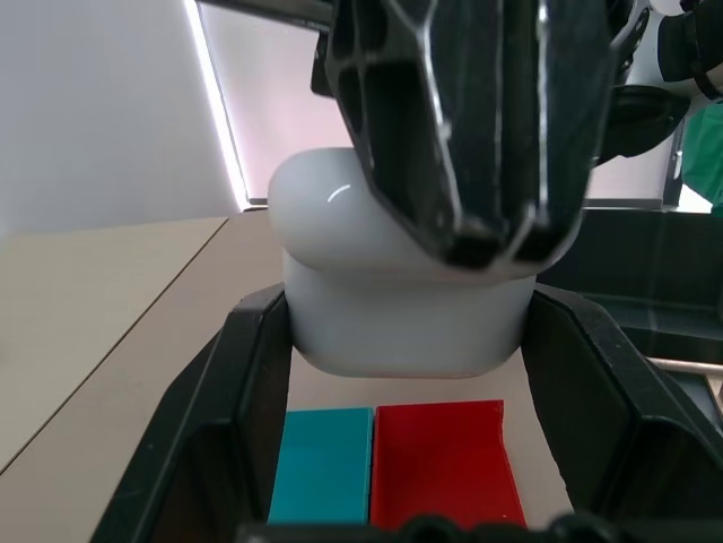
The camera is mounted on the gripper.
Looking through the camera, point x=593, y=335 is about 70 millimeters away.
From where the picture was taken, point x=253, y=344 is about 71 millimeters away.
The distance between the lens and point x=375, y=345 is 87 millimeters.
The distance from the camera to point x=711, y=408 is 295 millimeters.
